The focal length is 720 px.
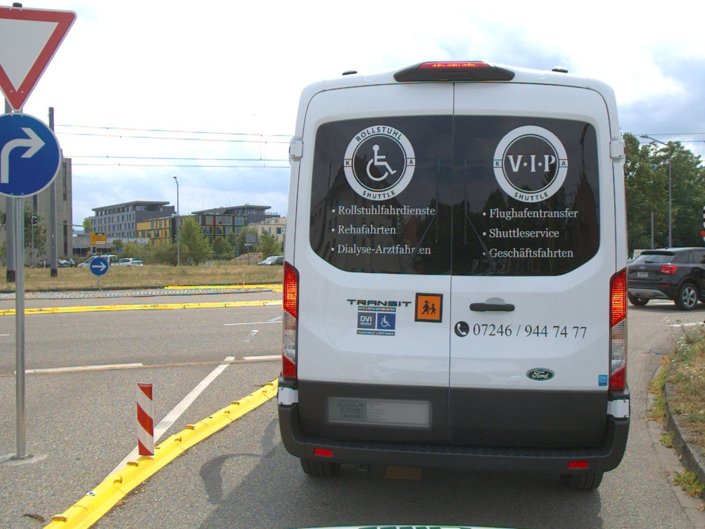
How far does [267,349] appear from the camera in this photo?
11.2 m

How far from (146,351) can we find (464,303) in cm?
806

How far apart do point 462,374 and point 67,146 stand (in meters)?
3.61

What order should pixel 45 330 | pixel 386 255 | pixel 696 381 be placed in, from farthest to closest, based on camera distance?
pixel 45 330
pixel 696 381
pixel 386 255

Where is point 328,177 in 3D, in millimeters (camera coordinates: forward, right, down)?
(4056, -132, -469)

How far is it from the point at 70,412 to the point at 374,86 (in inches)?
182

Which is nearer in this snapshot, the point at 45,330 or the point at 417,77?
the point at 417,77

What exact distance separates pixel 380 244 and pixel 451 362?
2.45 ft

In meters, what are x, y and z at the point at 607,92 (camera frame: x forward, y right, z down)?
(3.87, 1.39, -0.90)

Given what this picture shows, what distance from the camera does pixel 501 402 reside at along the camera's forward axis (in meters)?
3.73

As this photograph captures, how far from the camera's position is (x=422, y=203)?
155 inches

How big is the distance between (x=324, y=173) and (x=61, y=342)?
9350 mm

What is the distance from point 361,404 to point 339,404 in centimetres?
15

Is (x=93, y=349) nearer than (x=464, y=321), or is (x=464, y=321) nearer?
(x=464, y=321)

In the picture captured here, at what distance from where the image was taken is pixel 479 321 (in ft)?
12.4

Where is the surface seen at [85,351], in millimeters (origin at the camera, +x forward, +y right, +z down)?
(10944, -4015, 1251)

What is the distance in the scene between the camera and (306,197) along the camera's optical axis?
402 centimetres

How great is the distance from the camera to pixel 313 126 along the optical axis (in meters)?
4.00

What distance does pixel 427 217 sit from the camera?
397 cm

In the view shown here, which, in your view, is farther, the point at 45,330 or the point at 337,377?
the point at 45,330

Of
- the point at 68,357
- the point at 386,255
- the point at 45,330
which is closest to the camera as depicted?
the point at 386,255

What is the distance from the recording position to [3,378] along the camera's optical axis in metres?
8.99

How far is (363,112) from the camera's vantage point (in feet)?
12.9
